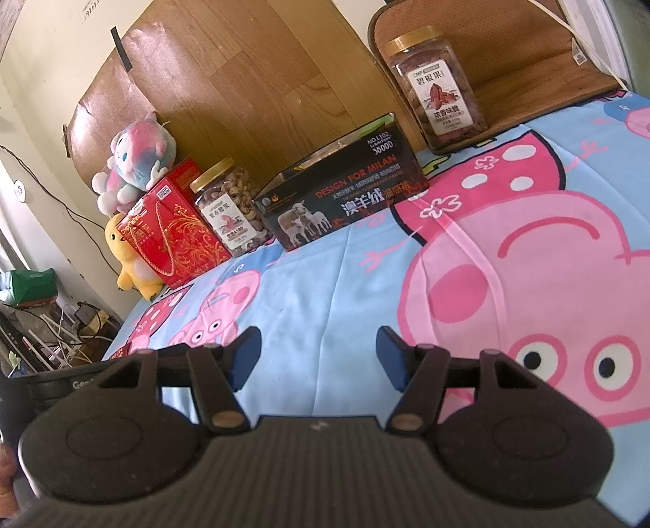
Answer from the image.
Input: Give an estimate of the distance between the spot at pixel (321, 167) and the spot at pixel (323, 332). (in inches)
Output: I get 7.2 inches.
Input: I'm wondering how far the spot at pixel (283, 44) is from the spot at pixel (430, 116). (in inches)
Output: 10.8 inches
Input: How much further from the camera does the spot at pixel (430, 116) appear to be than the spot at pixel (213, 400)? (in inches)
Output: By about 11.4 inches.
